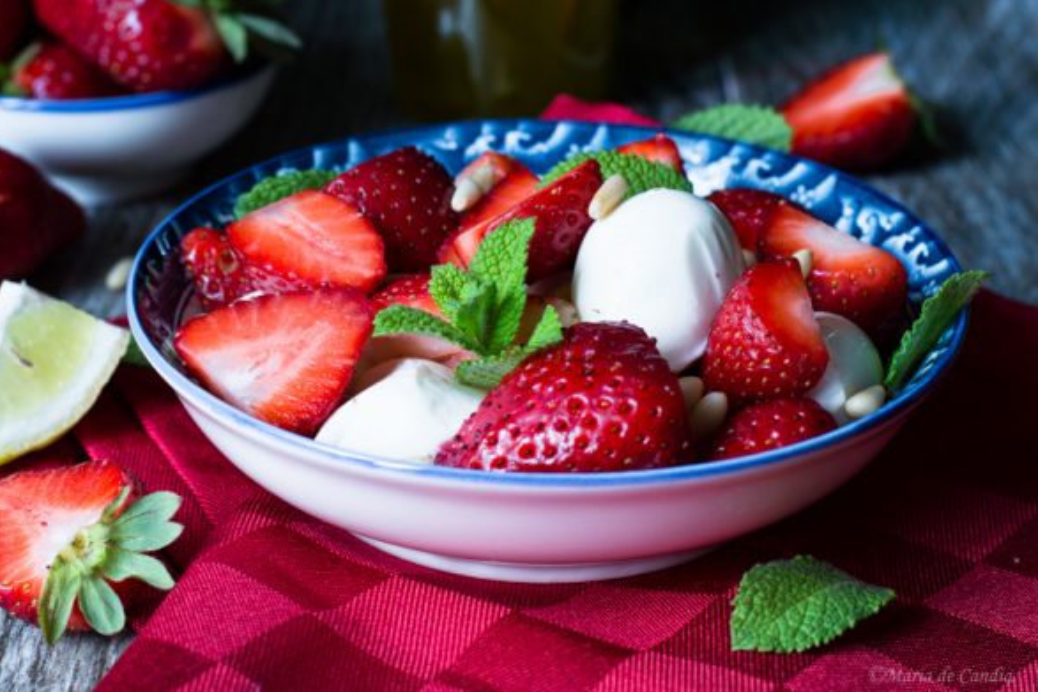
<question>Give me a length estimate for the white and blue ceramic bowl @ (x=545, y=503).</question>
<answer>Approximately 13.1 cm.</answer>
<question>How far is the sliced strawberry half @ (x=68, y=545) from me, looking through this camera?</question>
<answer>Approximately 42.1 cm.</answer>
